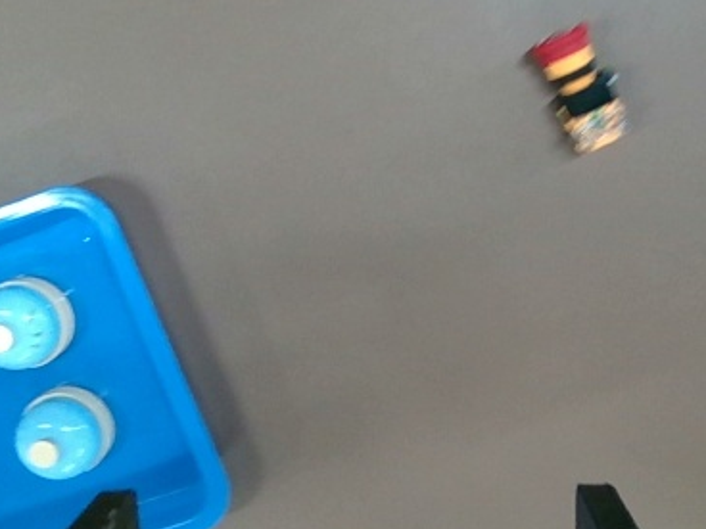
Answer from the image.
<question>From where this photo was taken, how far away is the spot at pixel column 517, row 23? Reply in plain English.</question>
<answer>It's about 47.6cm away.</answer>
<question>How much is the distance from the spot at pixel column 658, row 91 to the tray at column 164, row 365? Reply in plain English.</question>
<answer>~38.1cm</answer>
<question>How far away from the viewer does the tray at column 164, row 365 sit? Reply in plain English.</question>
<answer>51.7cm from the camera.</answer>
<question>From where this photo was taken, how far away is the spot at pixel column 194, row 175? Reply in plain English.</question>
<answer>Roughly 51.7cm from the viewpoint.</answer>
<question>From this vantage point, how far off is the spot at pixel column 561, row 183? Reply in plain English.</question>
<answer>Around 49.6cm.</answer>
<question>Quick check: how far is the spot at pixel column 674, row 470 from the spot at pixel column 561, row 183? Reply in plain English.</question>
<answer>About 23.1cm, straight-line.</answer>
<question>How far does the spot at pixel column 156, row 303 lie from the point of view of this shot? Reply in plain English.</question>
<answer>It's roughly 54.1cm from the lens.</answer>
